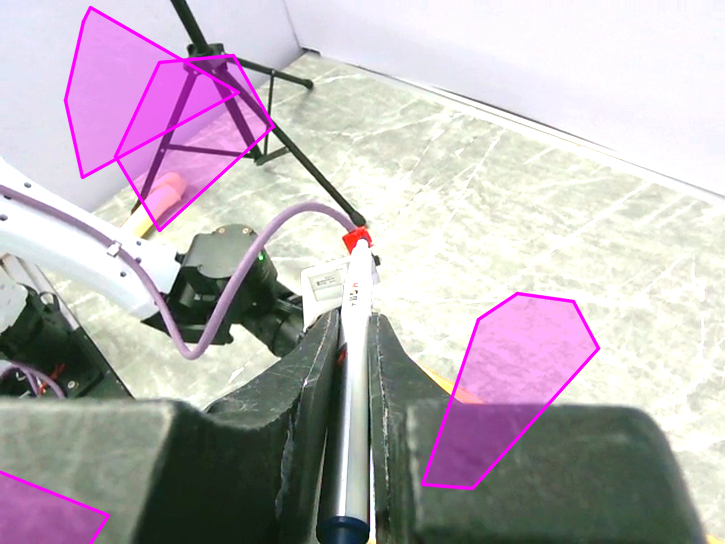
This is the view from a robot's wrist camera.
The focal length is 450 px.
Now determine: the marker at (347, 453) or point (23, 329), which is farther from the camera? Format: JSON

{"value": "point (23, 329)"}

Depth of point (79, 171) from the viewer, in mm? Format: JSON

{"value_mm": 836}

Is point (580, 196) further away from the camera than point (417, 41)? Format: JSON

{"value": false}

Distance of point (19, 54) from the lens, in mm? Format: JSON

{"value_mm": 695}

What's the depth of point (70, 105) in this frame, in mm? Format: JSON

{"value_mm": 775}

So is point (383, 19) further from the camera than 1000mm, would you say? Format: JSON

{"value": false}

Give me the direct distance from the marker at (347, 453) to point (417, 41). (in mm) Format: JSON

{"value_mm": 863}

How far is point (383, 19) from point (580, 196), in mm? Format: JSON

{"value_mm": 499}

